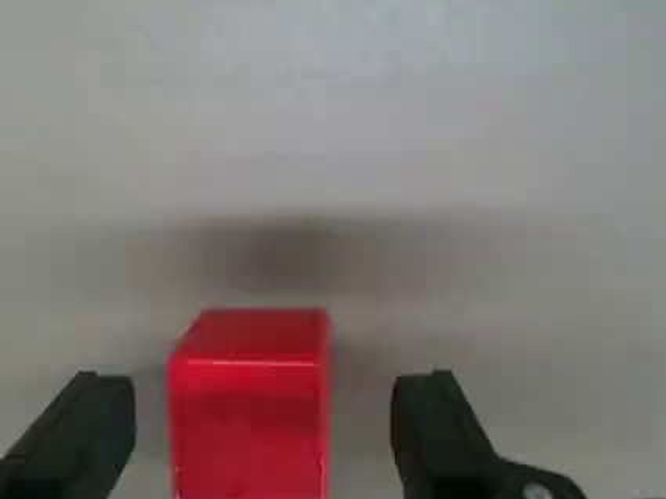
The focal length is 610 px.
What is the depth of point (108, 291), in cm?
23.1
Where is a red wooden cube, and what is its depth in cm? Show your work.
Position in the image: (249, 407)
Endpoints: (166, 407), (326, 407)
Size in the image = 326 - 166 = 160 px
True size ≈ 4.8 cm
Depth = focal length * true size / size in the image = 610 * 4.8 / 160 = 18.3 cm
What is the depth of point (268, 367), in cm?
17.9
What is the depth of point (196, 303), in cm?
23.0
